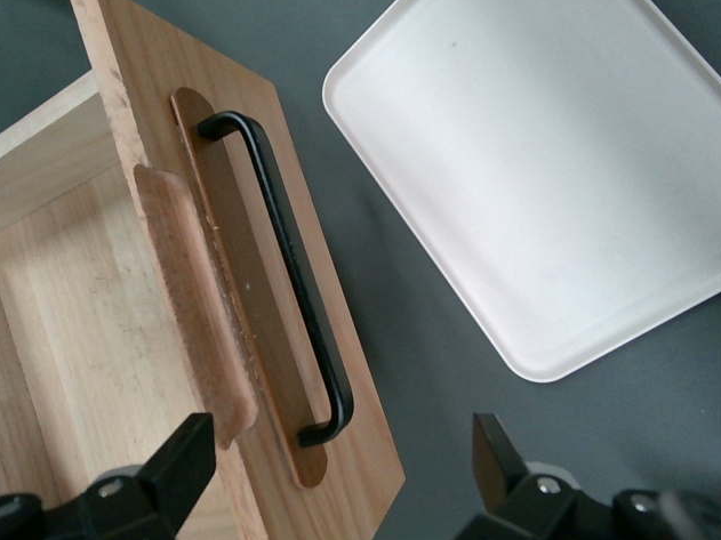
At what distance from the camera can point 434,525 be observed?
473mm

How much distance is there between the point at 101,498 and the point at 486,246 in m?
0.382

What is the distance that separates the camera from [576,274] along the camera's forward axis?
1.297ft

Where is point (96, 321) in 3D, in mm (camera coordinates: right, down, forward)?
(-203, 40, 339)

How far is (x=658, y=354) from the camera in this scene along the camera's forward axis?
376mm

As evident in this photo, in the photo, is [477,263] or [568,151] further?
[477,263]

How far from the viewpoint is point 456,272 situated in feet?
1.437

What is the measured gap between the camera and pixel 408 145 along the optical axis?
17.55 inches

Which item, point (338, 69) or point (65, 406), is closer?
point (65, 406)

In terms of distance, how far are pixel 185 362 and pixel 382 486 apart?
15.6cm

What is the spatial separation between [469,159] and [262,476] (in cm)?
34.2

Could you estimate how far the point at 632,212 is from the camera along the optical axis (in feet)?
1.228

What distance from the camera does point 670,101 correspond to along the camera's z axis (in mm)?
357

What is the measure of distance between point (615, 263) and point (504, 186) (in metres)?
0.119

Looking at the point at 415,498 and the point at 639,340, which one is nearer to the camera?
the point at 639,340

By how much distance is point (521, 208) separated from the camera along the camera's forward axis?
409 millimetres

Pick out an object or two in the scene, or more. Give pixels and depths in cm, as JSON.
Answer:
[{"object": "handle", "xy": [296, 280], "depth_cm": 19.8}]

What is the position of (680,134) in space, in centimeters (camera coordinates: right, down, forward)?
(26.4, -11.2, 35.6)
